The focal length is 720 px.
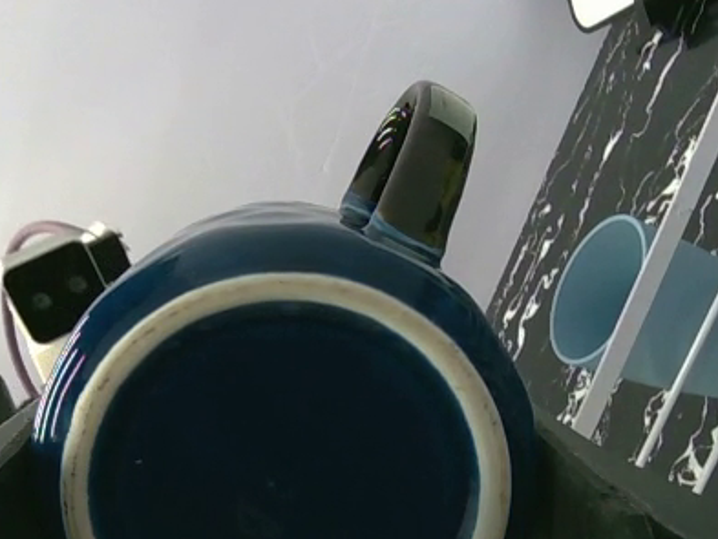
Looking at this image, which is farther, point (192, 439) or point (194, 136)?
point (194, 136)

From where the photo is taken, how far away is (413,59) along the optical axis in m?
0.748

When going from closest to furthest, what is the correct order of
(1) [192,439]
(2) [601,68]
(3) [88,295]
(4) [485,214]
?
(1) [192,439], (3) [88,295], (2) [601,68], (4) [485,214]

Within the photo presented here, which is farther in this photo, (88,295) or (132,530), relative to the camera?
(88,295)

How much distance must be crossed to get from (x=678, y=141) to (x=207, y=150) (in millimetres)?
442

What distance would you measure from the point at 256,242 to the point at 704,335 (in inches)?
10.36

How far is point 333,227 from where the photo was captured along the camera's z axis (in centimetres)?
10.9

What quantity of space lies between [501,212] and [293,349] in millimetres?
701

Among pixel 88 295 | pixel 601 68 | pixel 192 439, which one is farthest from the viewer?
pixel 601 68

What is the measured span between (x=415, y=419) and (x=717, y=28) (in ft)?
1.785

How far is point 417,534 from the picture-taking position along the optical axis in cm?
10.7

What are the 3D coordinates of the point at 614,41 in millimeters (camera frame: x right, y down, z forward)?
(240, -215, 709)

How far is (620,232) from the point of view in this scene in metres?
0.379

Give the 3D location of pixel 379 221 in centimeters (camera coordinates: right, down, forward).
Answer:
(0.3, -0.8, 12.3)

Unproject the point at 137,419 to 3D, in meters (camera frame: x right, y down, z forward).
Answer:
(-0.032, 0.022, 0.101)

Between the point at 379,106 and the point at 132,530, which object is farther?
the point at 379,106

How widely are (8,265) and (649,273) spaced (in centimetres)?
27.9

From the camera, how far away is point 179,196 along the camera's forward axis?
755 millimetres

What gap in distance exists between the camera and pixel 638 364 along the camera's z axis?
0.345m

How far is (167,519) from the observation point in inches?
4.06

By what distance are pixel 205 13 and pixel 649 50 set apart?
1.355 ft

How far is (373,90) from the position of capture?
0.751m

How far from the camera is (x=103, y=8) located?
2.330 feet
